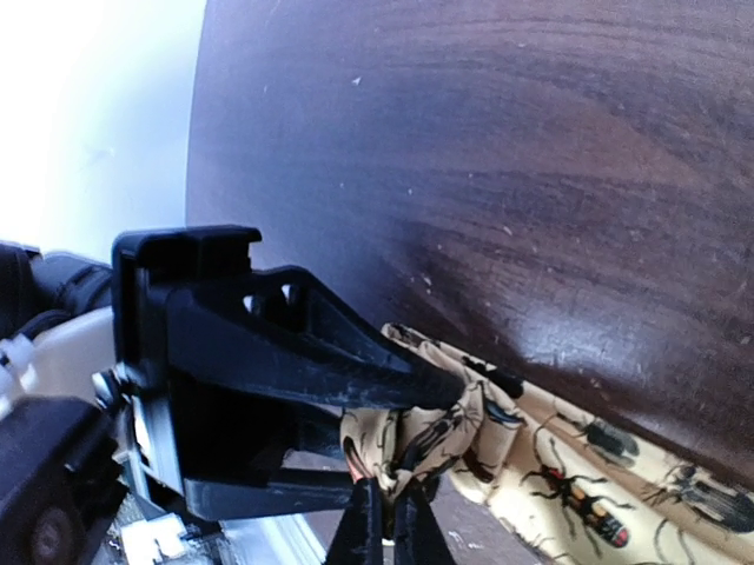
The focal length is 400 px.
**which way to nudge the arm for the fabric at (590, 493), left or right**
right

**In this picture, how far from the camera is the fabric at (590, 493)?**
7.5 centimeters

